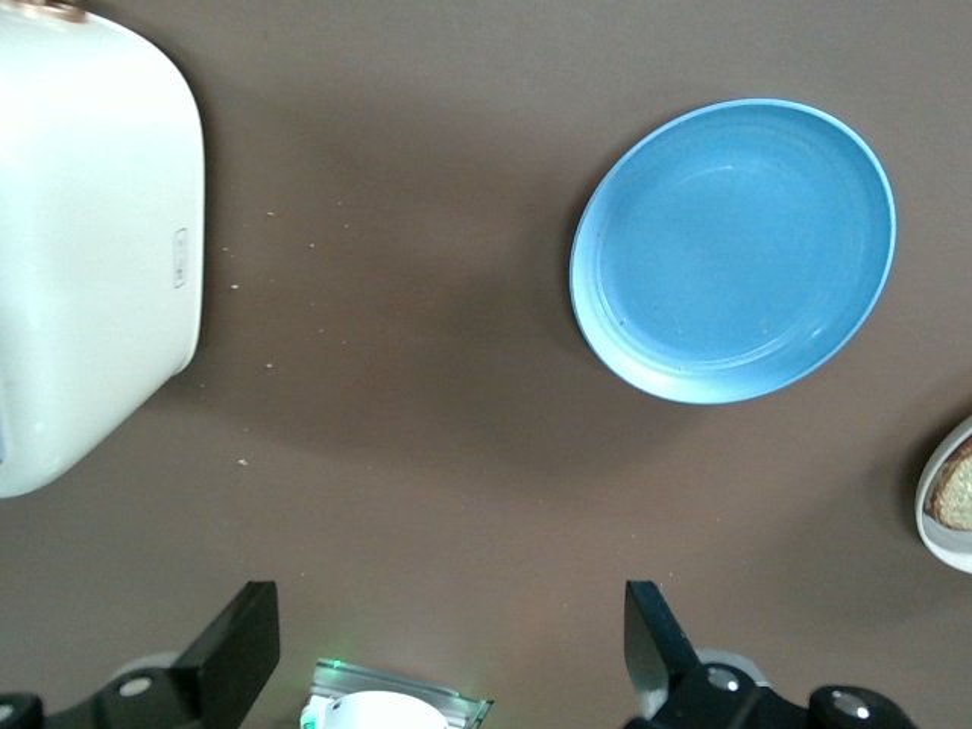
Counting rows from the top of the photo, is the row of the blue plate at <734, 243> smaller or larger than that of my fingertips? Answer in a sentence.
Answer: The row number is smaller for the blue plate at <734, 243>.
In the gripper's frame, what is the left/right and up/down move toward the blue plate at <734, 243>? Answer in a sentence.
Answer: In the wrist camera view, aligning the jaws with the blue plate at <734, 243> takes a move of 16.8 cm right and 12.5 cm up.
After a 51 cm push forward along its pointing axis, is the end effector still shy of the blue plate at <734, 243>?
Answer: No.
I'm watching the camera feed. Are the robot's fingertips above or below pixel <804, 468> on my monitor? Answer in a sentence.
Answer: In the photo, the robot's fingertips are below pixel <804, 468>.
